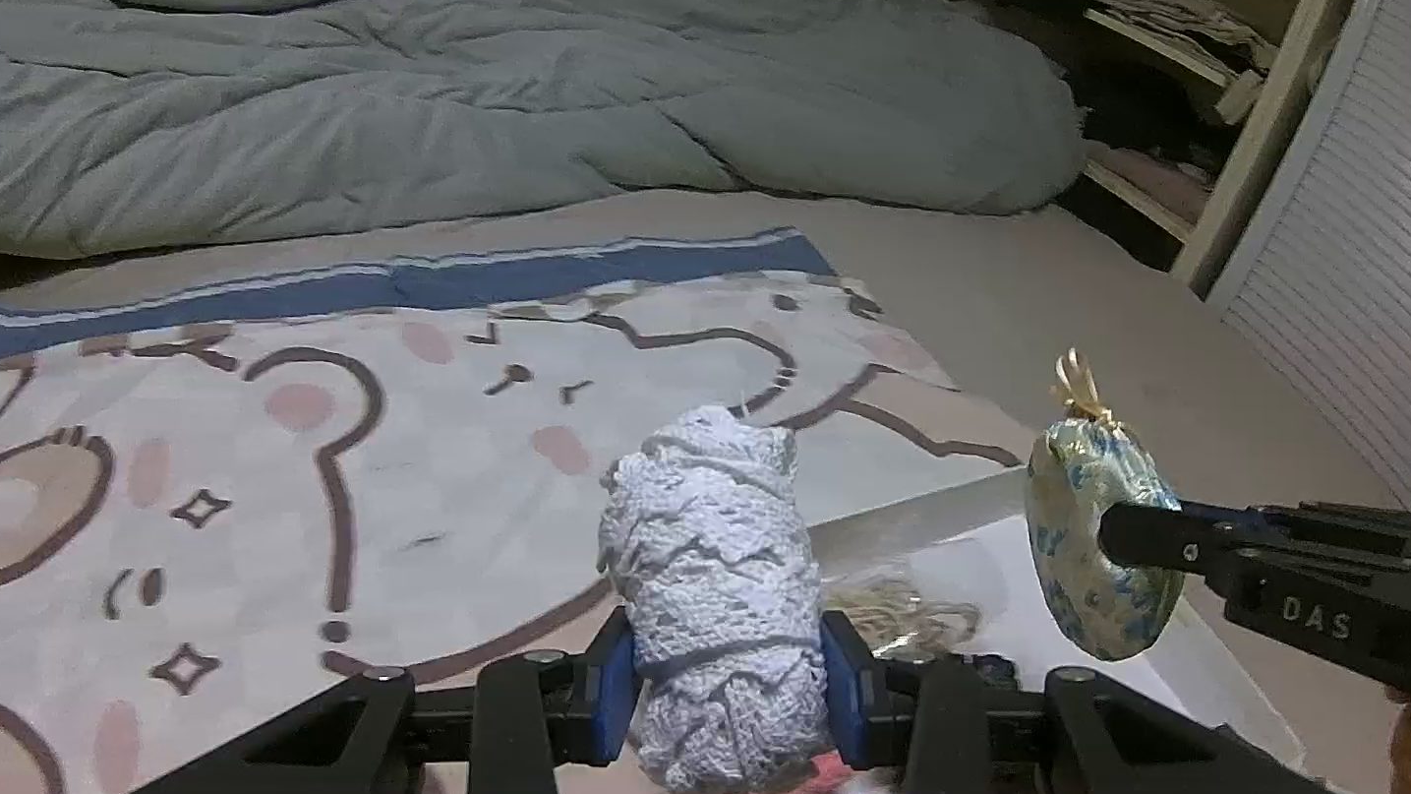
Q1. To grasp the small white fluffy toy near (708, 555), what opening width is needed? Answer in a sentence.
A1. The span of the small white fluffy toy near (708, 555) from edge to edge is 1.4 inches.

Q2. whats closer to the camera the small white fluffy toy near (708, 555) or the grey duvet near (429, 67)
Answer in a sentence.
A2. Of the small white fluffy toy near (708, 555) and the grey duvet near (429, 67), the one in front from the camera's view is the small white fluffy toy.

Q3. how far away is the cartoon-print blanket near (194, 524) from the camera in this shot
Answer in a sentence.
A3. From the viewpoint of this photo, the cartoon-print blanket near (194, 524) is 12.5 inches away.

